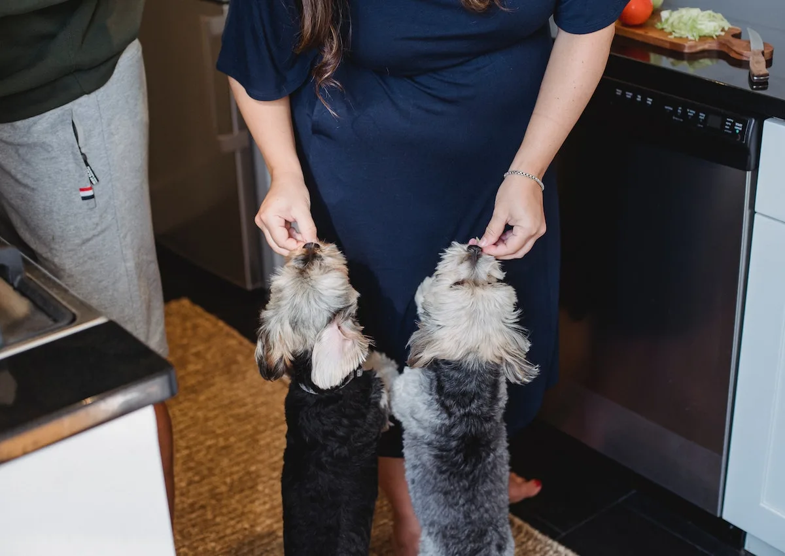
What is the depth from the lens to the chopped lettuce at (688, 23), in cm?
185.9
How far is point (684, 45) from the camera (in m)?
1.800
